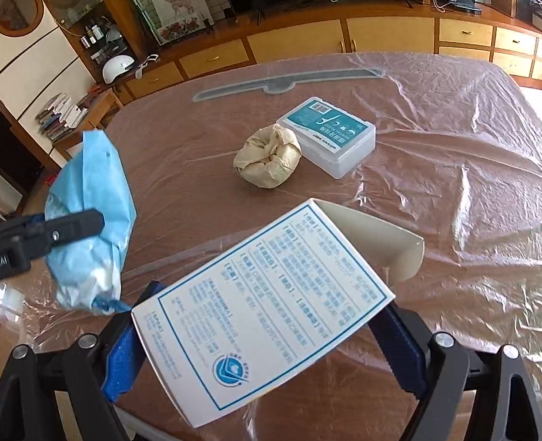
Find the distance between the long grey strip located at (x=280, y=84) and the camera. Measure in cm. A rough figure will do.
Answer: 32
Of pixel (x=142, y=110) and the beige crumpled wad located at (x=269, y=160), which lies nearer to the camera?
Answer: beige crumpled wad located at (x=269, y=160)
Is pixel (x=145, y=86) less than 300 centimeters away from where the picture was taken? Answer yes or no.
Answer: yes
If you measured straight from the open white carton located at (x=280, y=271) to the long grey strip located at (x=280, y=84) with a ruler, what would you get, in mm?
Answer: 304
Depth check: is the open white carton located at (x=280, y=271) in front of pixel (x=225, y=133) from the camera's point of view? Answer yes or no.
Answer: yes
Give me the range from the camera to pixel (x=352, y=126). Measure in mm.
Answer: 213
